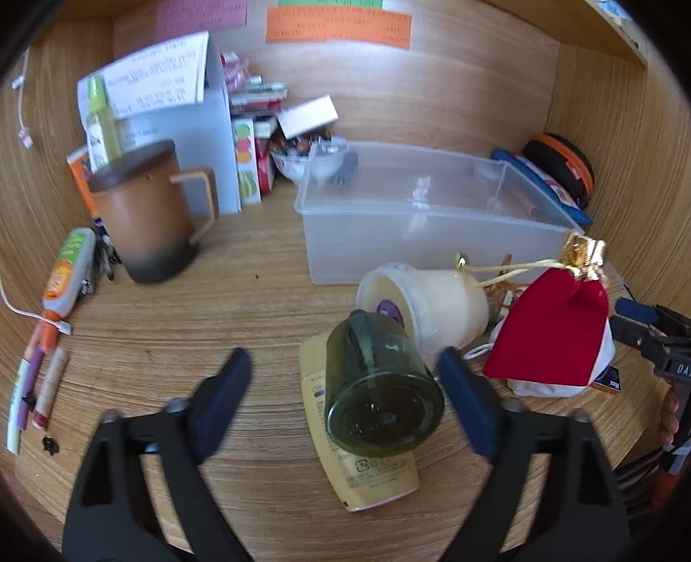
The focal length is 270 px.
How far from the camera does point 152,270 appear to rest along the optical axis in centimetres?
19.4

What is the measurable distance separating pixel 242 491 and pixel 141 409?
3.60 inches

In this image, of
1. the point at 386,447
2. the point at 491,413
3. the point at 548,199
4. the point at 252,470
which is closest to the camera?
the point at 491,413

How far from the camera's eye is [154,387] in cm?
14.0

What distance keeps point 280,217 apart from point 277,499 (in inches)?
10.68

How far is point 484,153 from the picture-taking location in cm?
41.3

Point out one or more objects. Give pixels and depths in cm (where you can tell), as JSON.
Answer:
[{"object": "cream tub", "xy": [435, 303], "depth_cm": 13.8}, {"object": "brown lidded mug", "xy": [147, 212], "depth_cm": 16.3}, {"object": "clear plastic bin", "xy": [414, 208]}, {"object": "dark green glass jar", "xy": [379, 389]}, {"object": "yellow tube", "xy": [362, 467], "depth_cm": 10.1}, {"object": "glue tube", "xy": [64, 273]}]

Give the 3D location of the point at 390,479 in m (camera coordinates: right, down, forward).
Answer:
(0.021, 0.094, 0.098)

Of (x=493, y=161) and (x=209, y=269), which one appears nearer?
(x=209, y=269)

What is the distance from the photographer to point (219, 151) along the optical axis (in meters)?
0.250

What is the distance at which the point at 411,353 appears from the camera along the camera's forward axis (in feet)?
0.312

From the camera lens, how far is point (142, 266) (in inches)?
7.37

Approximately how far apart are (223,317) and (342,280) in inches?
3.98

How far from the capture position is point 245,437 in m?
0.128

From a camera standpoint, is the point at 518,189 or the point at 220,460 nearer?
the point at 220,460

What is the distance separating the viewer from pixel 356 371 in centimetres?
8.5

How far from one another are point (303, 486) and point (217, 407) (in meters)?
0.084

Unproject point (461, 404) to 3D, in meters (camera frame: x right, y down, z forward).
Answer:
(0.041, 0.044, 0.080)
